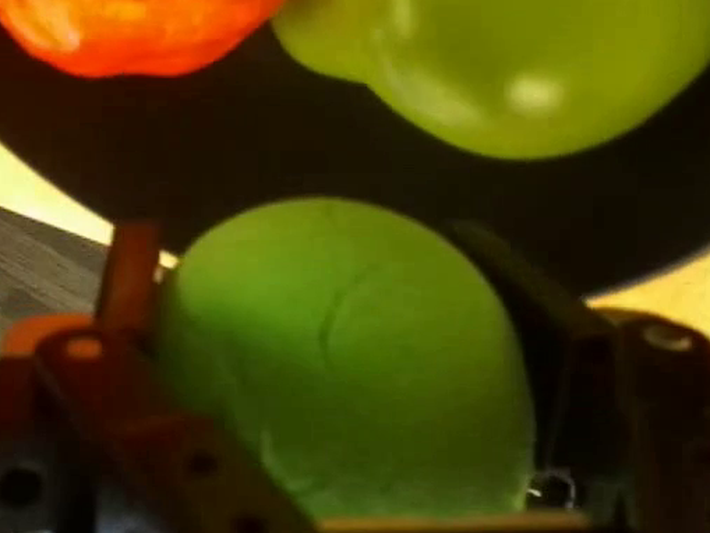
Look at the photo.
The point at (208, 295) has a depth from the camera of 13.7 cm.
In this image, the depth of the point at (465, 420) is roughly 13.2 cm.
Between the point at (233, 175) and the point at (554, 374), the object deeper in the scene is the point at (233, 175).
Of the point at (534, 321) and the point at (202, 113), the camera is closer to the point at (534, 321).
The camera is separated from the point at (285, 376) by 13.0 cm.
